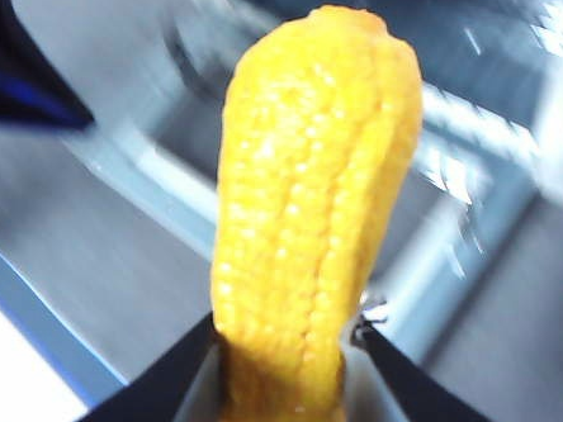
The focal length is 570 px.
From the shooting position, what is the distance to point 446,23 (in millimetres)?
448

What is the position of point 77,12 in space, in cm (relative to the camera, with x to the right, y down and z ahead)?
(-20.3, -19.9, 57.8)

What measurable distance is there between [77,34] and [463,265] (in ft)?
1.39

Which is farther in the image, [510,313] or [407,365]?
[510,313]

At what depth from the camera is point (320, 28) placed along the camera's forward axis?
0.10 meters

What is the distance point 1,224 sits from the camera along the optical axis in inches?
19.55

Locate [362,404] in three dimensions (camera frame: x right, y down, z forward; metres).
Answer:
(0.015, 0.036, 0.105)

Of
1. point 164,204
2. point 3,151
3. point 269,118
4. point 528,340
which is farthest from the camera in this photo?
point 3,151

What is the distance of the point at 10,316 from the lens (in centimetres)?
46.1

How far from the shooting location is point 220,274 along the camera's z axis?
0.368 feet

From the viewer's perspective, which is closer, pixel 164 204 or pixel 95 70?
pixel 164 204

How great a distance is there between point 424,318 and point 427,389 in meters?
0.30

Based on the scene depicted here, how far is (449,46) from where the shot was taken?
44.1 centimetres

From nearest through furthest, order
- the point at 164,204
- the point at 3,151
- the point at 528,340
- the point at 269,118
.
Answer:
the point at 269,118, the point at 528,340, the point at 164,204, the point at 3,151

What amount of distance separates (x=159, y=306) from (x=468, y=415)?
366 mm

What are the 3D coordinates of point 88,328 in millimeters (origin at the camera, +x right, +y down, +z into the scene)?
(-147, 90, 437)

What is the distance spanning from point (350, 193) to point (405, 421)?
0.04 metres

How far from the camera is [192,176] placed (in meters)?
0.47

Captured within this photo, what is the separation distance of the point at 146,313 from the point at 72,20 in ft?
1.05

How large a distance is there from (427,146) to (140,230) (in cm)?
23.4

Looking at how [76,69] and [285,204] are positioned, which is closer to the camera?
[285,204]

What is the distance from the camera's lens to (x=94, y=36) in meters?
0.56

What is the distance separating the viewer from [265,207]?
10.4 cm
